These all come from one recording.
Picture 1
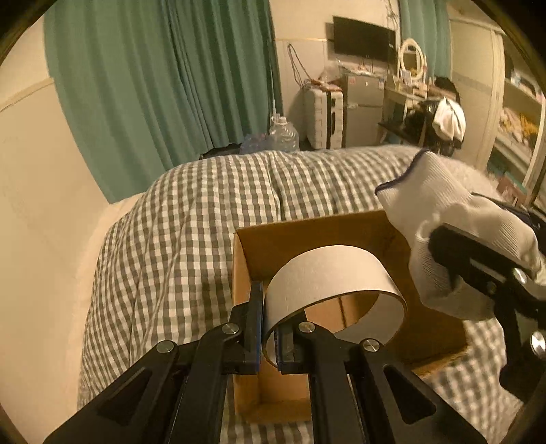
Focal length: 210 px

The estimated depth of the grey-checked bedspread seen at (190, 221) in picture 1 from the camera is 29.3 centimeters.
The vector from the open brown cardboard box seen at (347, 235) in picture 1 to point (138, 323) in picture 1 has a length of 31.4 centimeters.
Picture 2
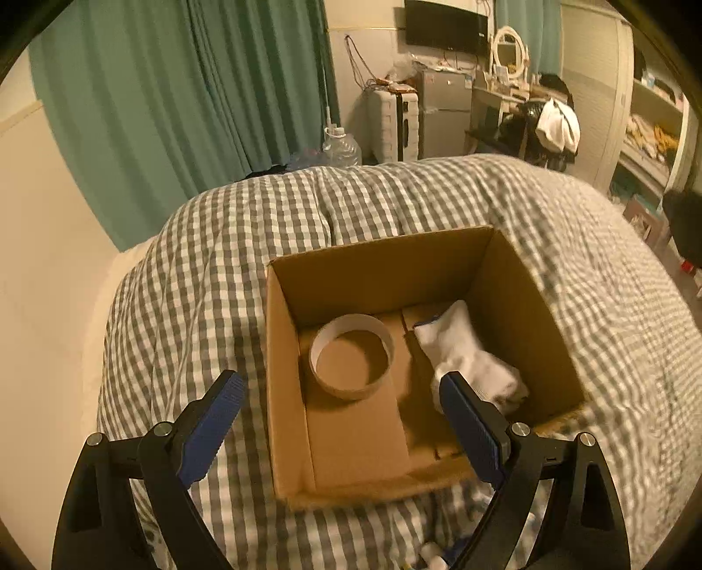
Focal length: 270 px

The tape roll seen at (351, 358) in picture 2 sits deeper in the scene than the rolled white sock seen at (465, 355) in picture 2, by 5.6 centimeters.
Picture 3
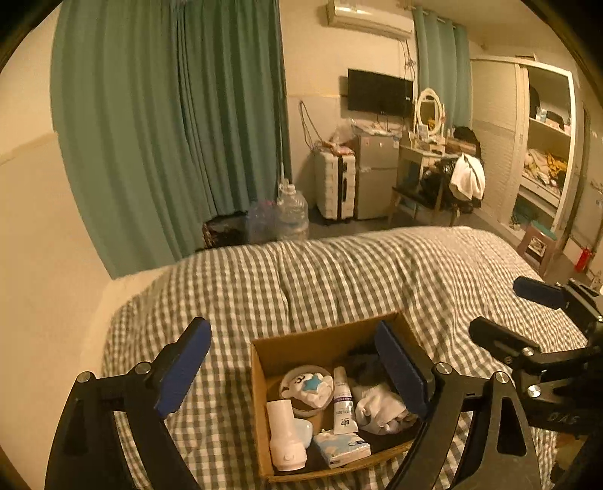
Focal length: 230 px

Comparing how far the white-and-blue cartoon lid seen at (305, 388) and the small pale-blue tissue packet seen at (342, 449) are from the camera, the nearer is the small pale-blue tissue packet.
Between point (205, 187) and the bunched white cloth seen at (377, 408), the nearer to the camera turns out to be the bunched white cloth seen at (377, 408).
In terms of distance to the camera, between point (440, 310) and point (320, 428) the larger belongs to point (440, 310).
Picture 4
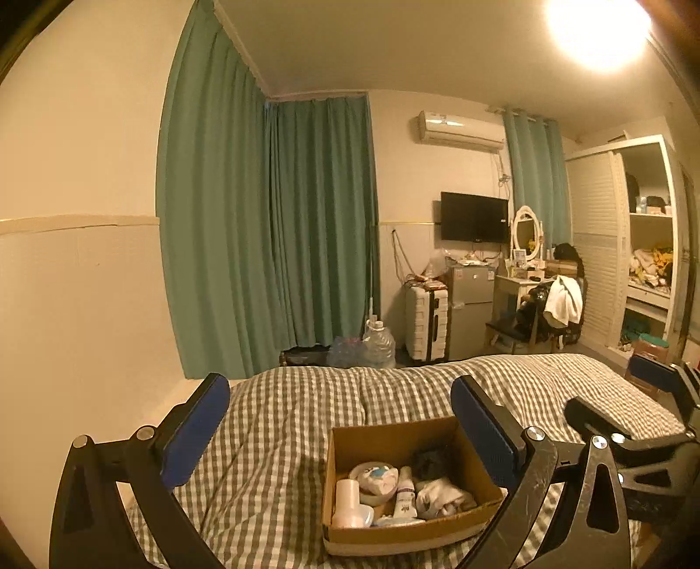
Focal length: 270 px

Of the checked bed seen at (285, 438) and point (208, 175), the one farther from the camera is point (208, 175).
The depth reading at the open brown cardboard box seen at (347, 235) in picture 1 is 23.9 centimeters.
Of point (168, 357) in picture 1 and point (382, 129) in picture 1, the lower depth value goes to point (168, 357) in picture 1.
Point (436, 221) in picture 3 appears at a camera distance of 146.2 centimeters.
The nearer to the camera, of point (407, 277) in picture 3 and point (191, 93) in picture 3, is point (407, 277) in picture 3.
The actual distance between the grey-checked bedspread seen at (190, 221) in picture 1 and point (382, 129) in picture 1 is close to 173.2 centimeters.
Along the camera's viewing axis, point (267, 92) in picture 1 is 180.1 centimeters out.
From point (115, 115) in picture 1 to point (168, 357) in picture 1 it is 110.6 centimeters.
